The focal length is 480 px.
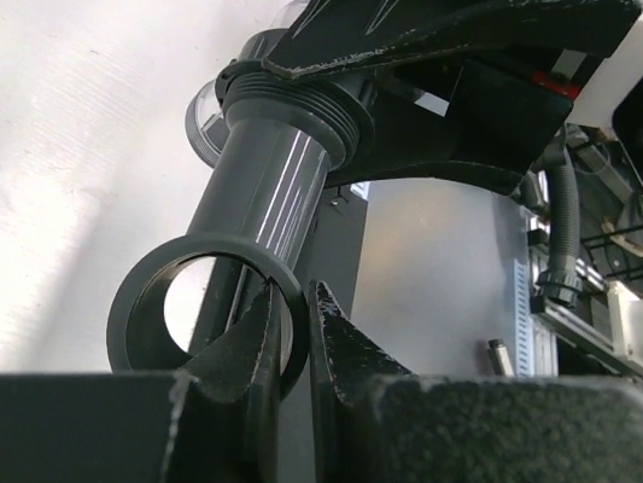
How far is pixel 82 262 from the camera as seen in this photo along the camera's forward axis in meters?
0.35

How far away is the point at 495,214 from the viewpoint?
78.8cm

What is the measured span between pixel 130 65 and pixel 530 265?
0.70 meters

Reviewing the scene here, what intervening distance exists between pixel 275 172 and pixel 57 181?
0.874 ft

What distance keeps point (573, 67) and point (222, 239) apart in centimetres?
16.3

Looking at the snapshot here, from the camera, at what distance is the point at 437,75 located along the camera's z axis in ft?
0.77

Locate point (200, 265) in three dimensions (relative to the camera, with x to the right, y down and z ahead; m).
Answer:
(-0.108, 0.021, 0.418)

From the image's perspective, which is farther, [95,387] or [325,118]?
[325,118]

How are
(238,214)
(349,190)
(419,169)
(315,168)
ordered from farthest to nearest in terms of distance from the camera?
1. (349,190)
2. (419,169)
3. (315,168)
4. (238,214)

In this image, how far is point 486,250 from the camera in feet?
2.43

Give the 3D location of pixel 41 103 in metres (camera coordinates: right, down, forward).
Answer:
(-0.221, -0.109, 0.361)

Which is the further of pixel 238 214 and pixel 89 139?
pixel 89 139

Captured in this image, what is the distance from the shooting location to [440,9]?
17.3cm

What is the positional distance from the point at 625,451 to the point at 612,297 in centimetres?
106.2

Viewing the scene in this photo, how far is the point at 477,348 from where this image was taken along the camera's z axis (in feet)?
2.15

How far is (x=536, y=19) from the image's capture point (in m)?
0.16

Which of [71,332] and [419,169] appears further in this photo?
[71,332]

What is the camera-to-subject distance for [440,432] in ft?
0.10

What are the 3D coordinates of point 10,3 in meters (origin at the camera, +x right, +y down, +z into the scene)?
(-0.249, -0.191, 0.363)

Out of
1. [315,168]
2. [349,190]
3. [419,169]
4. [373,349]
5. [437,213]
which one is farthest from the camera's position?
[437,213]

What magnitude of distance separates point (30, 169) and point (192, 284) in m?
0.15

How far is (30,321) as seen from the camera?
320 mm

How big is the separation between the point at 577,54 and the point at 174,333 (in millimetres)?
333
